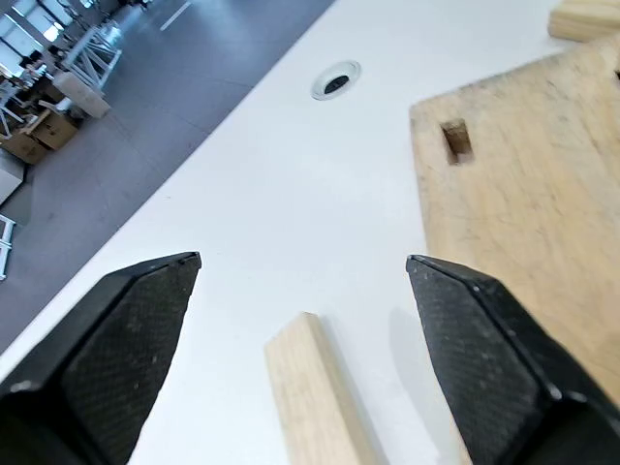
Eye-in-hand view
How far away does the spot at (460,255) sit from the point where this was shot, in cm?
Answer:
14.5 centimeters
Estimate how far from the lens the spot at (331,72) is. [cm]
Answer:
34.2 centimeters
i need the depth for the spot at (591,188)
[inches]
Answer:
5.2 inches
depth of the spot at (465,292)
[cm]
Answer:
6.4 centimeters
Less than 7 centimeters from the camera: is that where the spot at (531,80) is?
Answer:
No
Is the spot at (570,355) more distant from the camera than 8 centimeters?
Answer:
No
